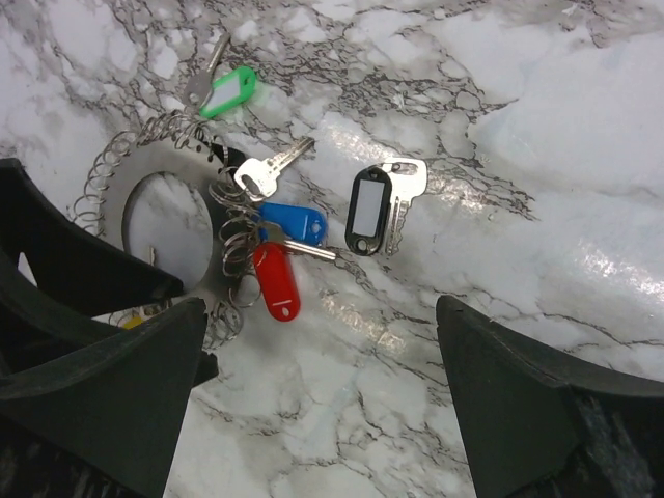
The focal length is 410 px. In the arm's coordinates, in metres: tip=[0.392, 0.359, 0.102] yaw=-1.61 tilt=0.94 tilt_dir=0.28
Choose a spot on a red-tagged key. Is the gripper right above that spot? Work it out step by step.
Red-tagged key: pixel (275, 277)
Where the gripper would land: (384, 287)
Offset right in the image ≈ -0.065 m
Offset up in the image ≈ 0.005 m
Image right, in the arm's axes = (cos(yaw), sin(yaw)) = (cos(-1.61), sin(-1.61)) = (-0.039, -0.999)
Image up, in the arm's axes = (-sin(yaw), cos(yaw)) = (0.999, -0.039)
Move = offset right · image right + offset up · image up = -0.065 · (-0.039, -0.999) + 0.005 · (0.999, -0.039) = (0.008, 0.065) m
Goal = tip + move = (0.392, 0.359) + (0.008, 0.065) = (0.400, 0.424) m
Distance to move = √(0.008² + 0.065²) = 0.065 m
Lined up (within 0.02 m)? 0.065 ≥ 0.02, so no
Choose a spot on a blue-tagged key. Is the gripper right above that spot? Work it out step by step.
Blue-tagged key: pixel (303, 223)
Where the gripper would land: (384, 287)
Offset right in the image ≈ -0.045 m
Offset up in the image ≈ 0.036 m
Image right, in the arm's axes = (cos(yaw), sin(yaw)) = (cos(-1.61), sin(-1.61)) = (-0.039, -0.999)
Image up, in the arm's axes = (-sin(yaw), cos(yaw)) = (0.999, -0.039)
Move = offset right · image right + offset up · image up = -0.045 · (-0.039, -0.999) + 0.036 · (0.999, -0.039) = (0.038, 0.044) m
Goal = tip + move = (0.392, 0.359) + (0.038, 0.044) = (0.430, 0.403) m
Distance to move = √(0.038² + 0.044²) = 0.058 m
Lined up (within 0.02 m)? 0.058 ≥ 0.02, so no
